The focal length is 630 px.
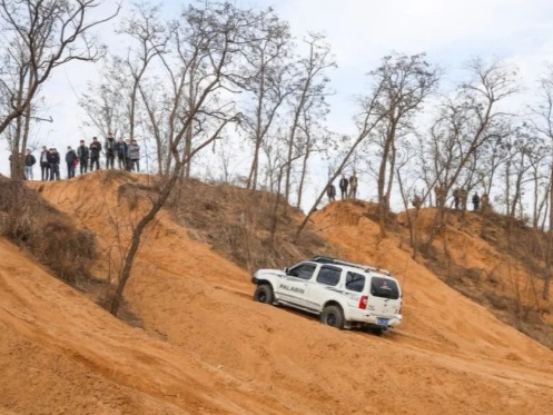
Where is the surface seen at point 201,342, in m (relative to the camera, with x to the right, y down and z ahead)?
(-1.73, 3.13, 14.67)

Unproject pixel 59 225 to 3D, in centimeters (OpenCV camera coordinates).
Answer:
(-551, 45, 1598)

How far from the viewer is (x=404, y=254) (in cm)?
2719

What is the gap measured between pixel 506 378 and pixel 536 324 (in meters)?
11.4

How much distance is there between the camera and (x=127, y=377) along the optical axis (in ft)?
30.9

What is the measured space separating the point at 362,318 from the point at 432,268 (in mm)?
11977

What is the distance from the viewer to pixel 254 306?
1627cm

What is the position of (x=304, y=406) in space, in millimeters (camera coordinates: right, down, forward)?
(528, 3782, 12028)

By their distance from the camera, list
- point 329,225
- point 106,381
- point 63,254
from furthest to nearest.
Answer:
point 329,225 > point 63,254 > point 106,381

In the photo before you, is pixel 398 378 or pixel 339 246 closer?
pixel 398 378

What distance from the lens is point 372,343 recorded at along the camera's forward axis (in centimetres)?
1444

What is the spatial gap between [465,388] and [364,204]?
795 inches

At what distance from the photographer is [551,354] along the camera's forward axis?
63.4 ft

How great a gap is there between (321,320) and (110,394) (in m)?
8.76

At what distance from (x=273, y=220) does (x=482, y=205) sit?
16.4 m

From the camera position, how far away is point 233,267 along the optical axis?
20913 mm

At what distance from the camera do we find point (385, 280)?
53.8 feet

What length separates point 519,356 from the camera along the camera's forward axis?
18384 millimetres

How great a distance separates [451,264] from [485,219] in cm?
785

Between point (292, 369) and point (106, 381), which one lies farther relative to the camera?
point (292, 369)

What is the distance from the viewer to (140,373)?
9.78 m

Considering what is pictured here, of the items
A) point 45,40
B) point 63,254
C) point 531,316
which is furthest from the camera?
point 531,316
